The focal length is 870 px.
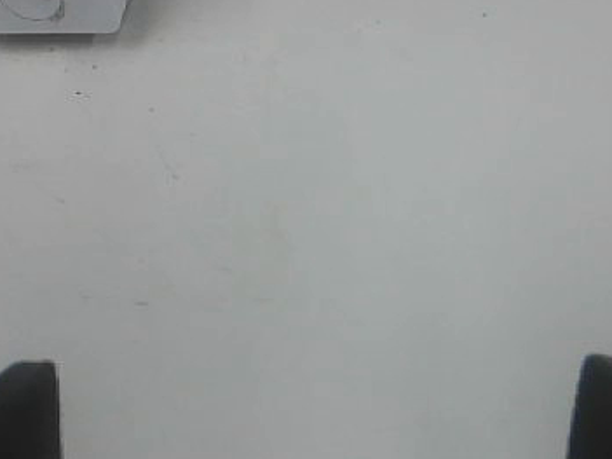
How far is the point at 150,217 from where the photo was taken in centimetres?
45.1

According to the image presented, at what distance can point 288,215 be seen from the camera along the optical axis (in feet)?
1.47

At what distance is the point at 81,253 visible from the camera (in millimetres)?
438

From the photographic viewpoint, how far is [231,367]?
1.301ft

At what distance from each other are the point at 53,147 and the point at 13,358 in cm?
13.2

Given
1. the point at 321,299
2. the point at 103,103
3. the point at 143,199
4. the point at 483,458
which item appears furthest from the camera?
the point at 103,103

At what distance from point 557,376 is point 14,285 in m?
0.26

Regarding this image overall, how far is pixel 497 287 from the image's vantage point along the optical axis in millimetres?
418

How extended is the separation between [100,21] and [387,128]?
182 millimetres

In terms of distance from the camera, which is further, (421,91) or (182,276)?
(421,91)

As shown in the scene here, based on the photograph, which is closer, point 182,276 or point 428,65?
point 182,276

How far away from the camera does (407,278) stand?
1.387ft

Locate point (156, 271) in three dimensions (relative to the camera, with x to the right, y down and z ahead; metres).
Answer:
(-0.074, 0.020, 0.430)

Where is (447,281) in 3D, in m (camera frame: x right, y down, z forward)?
(0.068, 0.025, 0.421)

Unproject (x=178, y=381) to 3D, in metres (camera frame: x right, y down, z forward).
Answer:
(-0.057, 0.068, 0.393)

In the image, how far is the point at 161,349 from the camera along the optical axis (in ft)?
1.32

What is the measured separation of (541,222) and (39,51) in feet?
1.04

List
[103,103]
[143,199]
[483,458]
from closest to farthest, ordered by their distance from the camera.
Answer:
[483,458]
[143,199]
[103,103]

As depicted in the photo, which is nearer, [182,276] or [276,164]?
[182,276]

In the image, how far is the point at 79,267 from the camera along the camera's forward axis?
0.43 meters

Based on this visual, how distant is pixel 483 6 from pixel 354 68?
102 millimetres

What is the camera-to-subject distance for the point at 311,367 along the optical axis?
0.39 metres

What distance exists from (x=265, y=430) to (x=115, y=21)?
0.871 feet
